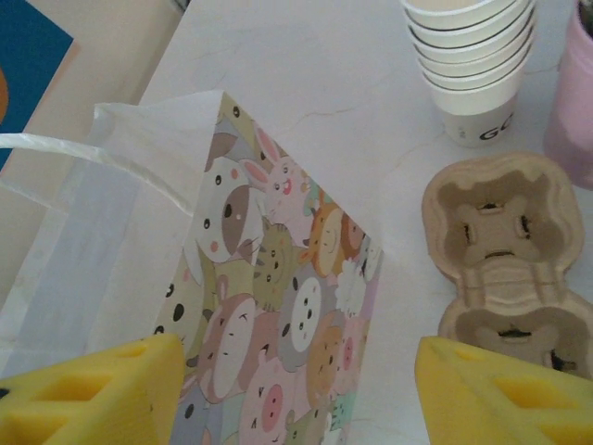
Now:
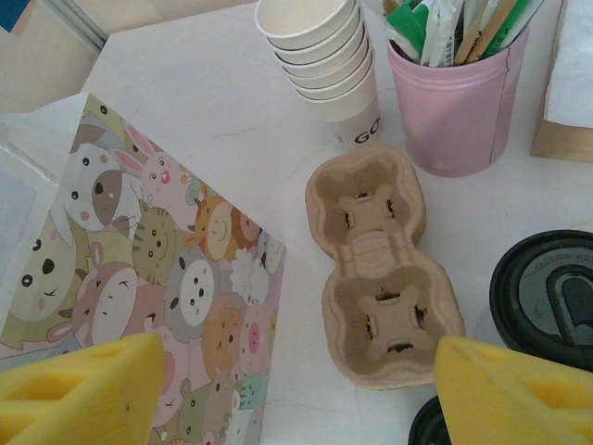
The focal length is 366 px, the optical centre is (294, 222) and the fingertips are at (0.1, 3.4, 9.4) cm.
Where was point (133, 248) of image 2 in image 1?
[254, 275]
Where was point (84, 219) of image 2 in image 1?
[214, 250]
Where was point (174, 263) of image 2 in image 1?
[288, 285]
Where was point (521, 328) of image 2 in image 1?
out of view
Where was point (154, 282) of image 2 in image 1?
[269, 309]
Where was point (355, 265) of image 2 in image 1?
[483, 296]
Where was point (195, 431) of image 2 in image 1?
out of view
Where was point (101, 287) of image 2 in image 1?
[224, 325]
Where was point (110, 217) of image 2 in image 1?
[236, 243]
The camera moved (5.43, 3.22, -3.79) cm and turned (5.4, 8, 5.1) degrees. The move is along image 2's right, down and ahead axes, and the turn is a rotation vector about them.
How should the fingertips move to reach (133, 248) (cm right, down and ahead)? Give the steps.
Same point in image 1: (254, 275)
Lens distortion: small
With the camera's turn undone = (254, 275) rotated by (-5.4, -8, -5.1) degrees = (207, 318)
Parallax in x = 207 - 133 = 74 px
Pixels from centre = 207 - 294 = -87 px
Depth = (focal length * move right - pixels from centre * move ahead) / parallax = (366 * 5.43 - (-87) * (-3.79)) / 74 = (1987.38 - 329.73) / 74 = 1657.65 / 74 = 22.4 cm
Right of the camera = (x - centre x) * depth / focal length = (133 - 294) * 22.4 / 366 = -9.9 cm
Down from the camera = (y - centre y) * depth / focal length = (248 - 222) * 22.4 / 366 = 1.6 cm
Offset = (right, down, depth) - fingertips = (-9.9, 1.6, 22.4) - (0.1, 3.4, 9.4) = (-10.0, -1.8, 13.0) cm
If I closed now, would that point be between the fingertips? no
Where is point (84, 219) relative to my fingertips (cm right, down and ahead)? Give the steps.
Same point in image 1: (214, 250)
Lens distortion: small
With the camera's turn undone = (214, 250) rotated by (-5.4, -8, -5.1) degrees = (162, 297)
Parallax in x = 162 - 84 = 78 px
Pixels from centre = 162 - 294 = -132 px
Depth = (focal length * move right - pixels from centre * move ahead) / parallax = (366 * 5.43 - (-132) * (-3.79)) / 78 = (1987.38 - 500.28) / 78 = 1487.1 / 78 = 19.1 cm
Right of the camera = (x - centre x) * depth / focal length = (84 - 294) * 19.1 / 366 = -11.0 cm
Down from the camera = (y - centre y) * depth / focal length = (219 - 222) * 19.1 / 366 = -0.2 cm
Offset = (right, down, depth) - fingertips = (-11.0, -0.2, 19.1) - (0.1, 3.4, 9.4) = (-11.1, -3.6, 9.7) cm
If I closed now, would that point be between the fingertips? no
